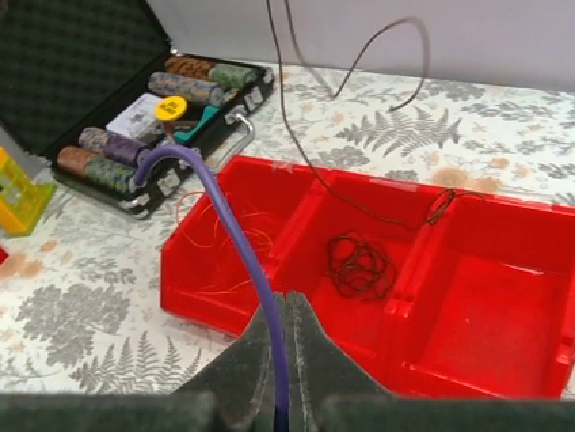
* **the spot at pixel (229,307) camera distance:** 19 inches
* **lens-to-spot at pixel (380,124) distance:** 27 inches
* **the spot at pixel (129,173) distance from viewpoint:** 27 inches
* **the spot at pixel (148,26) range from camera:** 34 inches
